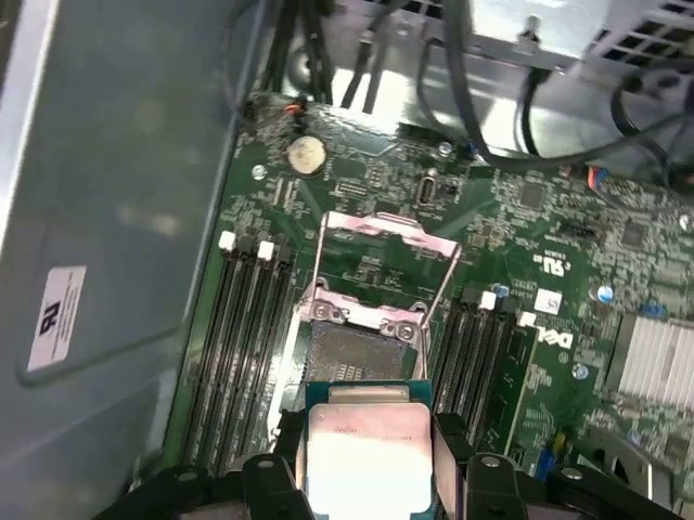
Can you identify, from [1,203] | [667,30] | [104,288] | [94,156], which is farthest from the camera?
[667,30]

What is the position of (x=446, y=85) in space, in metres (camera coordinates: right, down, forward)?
(0.057, -0.104, 0.246)

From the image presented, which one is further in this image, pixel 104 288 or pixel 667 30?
pixel 667 30

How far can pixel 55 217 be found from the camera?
0.379 ft

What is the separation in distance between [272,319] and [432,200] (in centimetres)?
10.7

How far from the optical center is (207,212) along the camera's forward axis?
228 millimetres

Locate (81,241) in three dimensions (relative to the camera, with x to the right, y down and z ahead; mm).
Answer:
(-81, -7, 129)

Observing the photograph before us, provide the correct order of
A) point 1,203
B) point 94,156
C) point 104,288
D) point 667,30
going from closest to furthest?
point 1,203, point 94,156, point 104,288, point 667,30

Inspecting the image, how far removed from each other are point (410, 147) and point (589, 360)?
152 millimetres

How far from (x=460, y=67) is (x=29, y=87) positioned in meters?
0.143

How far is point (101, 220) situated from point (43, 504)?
4.01 inches

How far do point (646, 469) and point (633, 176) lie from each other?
0.159m

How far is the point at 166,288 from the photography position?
7.86 inches

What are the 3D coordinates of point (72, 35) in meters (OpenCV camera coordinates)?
(-0.067, -0.056, 0.103)

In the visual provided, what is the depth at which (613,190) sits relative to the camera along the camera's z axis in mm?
231

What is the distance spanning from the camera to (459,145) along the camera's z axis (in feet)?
0.763

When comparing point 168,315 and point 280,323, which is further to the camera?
point 280,323

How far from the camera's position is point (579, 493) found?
0.098 metres

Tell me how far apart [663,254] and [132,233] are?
0.262 m

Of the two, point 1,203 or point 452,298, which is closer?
point 1,203

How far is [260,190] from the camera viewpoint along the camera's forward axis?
23.5 centimetres

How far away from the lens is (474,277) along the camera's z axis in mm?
234

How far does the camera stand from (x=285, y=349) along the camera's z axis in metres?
0.235
